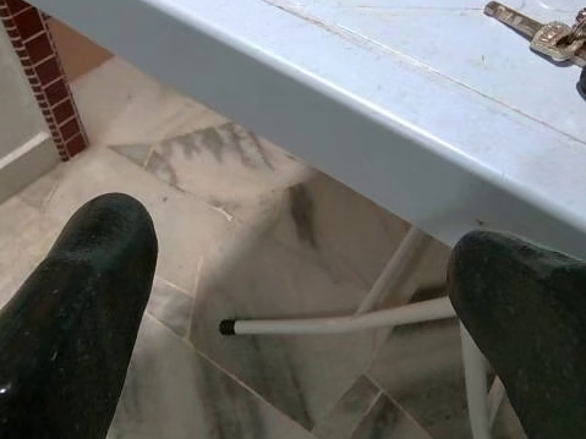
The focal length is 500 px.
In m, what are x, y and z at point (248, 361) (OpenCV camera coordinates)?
(-0.076, 0.242, 0.850)

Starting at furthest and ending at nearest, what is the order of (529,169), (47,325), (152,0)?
(152,0) > (529,169) > (47,325)

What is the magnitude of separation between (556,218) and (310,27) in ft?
0.37

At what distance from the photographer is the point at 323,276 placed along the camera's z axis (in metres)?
0.93

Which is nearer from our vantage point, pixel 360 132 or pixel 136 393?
pixel 360 132

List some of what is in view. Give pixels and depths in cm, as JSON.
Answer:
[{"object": "keys", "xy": [551, 29], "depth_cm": 19.3}]

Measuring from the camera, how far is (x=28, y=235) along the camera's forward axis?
935 millimetres

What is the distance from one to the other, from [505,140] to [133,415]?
0.79 meters

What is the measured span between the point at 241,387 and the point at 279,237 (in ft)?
0.95

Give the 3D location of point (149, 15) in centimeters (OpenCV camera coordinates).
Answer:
(-5.9, -8.5, 20.2)

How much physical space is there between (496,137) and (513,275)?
9.4 cm

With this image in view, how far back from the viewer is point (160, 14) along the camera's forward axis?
198 mm

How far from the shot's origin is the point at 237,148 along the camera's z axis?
109.3 cm

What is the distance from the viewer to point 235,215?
3.257 ft

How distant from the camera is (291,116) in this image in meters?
0.19

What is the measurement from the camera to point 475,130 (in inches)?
6.51

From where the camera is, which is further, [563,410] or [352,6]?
[352,6]

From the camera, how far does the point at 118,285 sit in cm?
7.7
